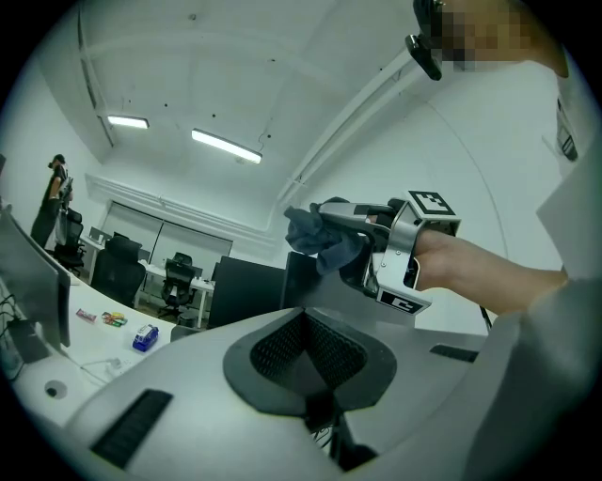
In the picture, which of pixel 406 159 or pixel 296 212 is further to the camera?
pixel 406 159

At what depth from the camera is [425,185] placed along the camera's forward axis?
30.30 inches

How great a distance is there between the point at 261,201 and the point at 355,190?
7.801ft

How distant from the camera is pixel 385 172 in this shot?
1.17m

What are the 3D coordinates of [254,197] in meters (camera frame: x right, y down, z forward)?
(-1.130, -0.995, 3.195)

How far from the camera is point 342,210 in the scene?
19.0cm

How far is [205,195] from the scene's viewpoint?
2.71 metres

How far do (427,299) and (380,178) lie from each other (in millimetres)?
1434

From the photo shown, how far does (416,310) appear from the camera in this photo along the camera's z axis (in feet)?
0.40

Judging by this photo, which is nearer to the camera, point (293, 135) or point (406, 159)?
point (406, 159)

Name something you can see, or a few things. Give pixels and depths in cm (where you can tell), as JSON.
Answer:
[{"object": "cloth", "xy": [316, 235], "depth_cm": 20.6}, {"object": "person", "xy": [55, 188]}]

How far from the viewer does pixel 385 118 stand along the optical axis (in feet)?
4.18

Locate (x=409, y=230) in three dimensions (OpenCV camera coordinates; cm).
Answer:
(11.7, -1.0, 13.4)

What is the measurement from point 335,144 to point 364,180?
24.87 inches

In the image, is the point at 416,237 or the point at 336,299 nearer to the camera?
the point at 416,237

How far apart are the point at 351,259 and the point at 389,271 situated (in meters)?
0.06

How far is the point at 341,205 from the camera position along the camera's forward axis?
7.70 inches

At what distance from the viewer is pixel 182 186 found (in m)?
2.48
